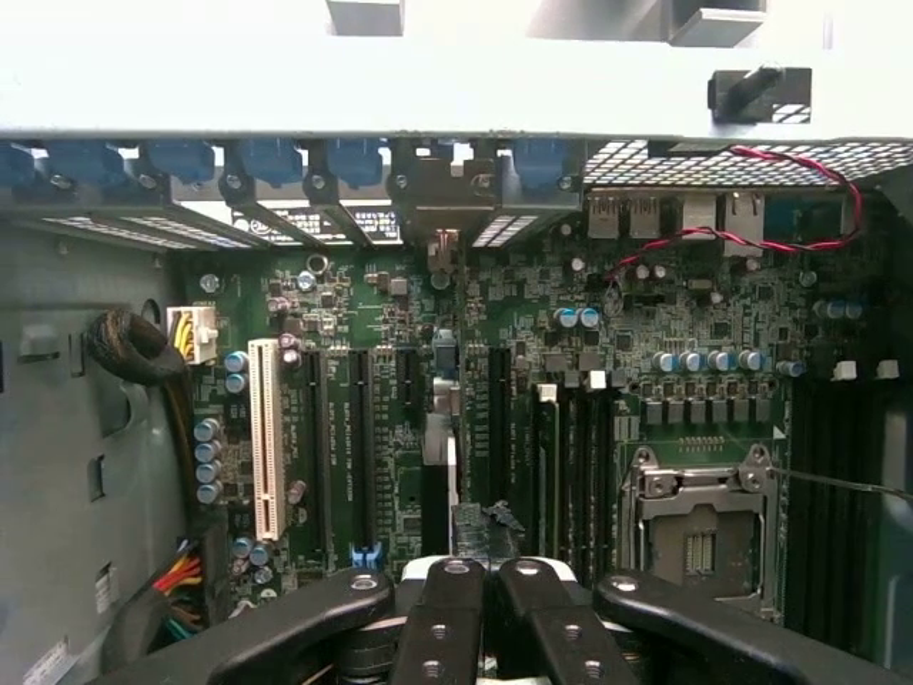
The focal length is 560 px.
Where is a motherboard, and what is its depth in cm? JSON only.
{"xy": [537, 398], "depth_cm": 24.6}
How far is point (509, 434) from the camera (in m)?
0.253
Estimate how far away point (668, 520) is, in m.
0.262
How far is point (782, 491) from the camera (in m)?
0.266
